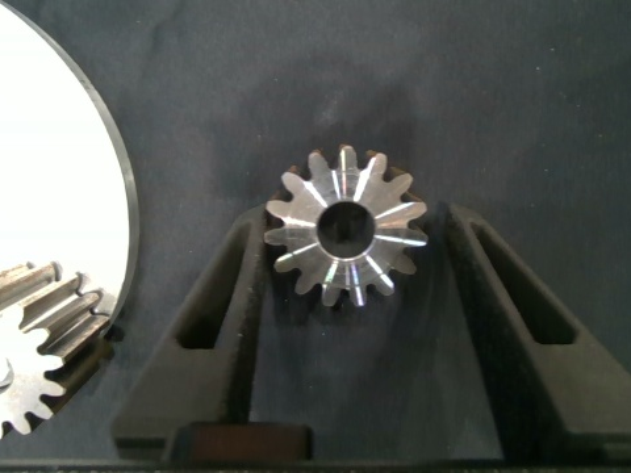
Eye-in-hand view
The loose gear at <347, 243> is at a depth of 11.8 centimetres.
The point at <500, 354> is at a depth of 8.4 centimetres.
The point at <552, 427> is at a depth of 6.5 centimetres.
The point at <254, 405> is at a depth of 14.7 centimetres.
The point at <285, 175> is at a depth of 10.7 centimetres.
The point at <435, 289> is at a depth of 13.7 centimetres.
